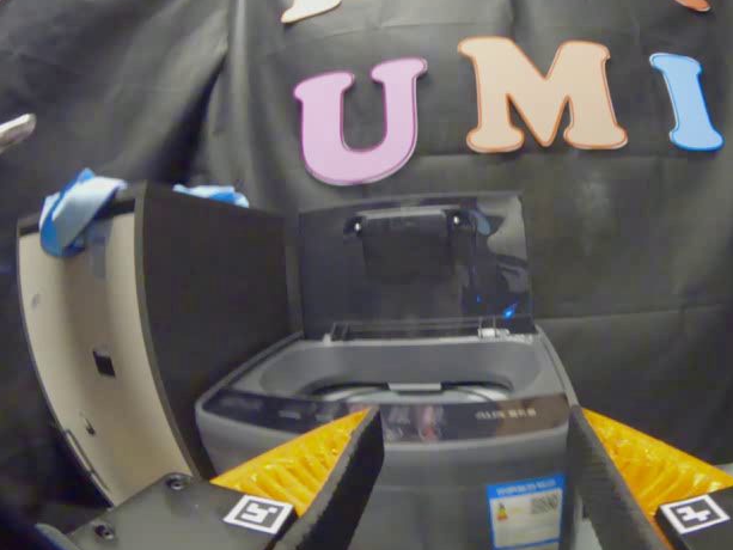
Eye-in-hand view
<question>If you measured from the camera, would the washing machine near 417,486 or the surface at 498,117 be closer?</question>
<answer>washing machine near 417,486</answer>
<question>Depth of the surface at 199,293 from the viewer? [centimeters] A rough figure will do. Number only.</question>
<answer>41</answer>
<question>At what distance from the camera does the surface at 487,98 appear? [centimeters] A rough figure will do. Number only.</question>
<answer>66</answer>
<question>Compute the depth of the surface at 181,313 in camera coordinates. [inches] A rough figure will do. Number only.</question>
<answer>15</answer>
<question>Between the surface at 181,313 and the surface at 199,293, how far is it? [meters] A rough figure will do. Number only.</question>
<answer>0.04</answer>
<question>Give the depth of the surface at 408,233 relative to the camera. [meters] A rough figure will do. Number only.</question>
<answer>0.55</answer>
